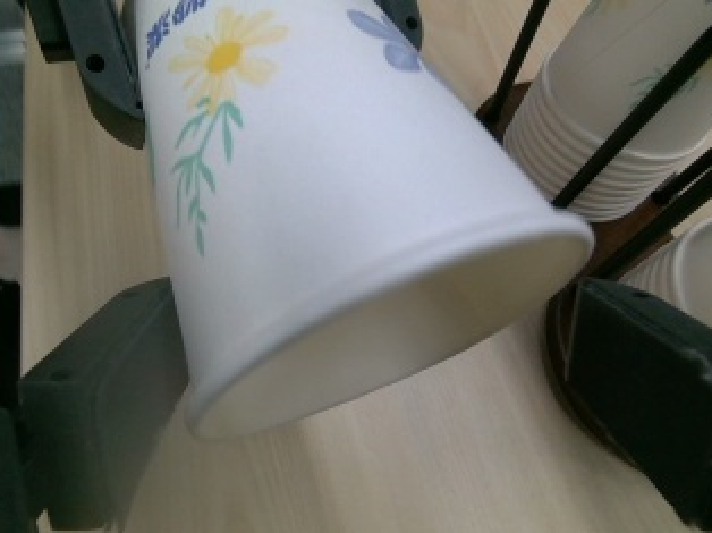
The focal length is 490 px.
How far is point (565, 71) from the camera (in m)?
0.192
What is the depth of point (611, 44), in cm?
17.0
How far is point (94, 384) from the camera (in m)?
0.060
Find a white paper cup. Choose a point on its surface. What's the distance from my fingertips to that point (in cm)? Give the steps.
Where the fingertips would meet: at (373, 300), depth ~ 11.2 cm
White paper cup: at (366, 239), depth ~ 5.5 cm
Forward = object depth - fingertip depth = 5.5 - 11.2 = -5.7 cm
Right of the fingertips ~ -0.5 cm
Down from the fingertips ~ -1.0 cm
Total distance = sqrt(forward**2 + right**2 + down**2) = sqrt((-5.7)**2 + (-0.5)**2 + (-1.0)**2) = 5.8 cm
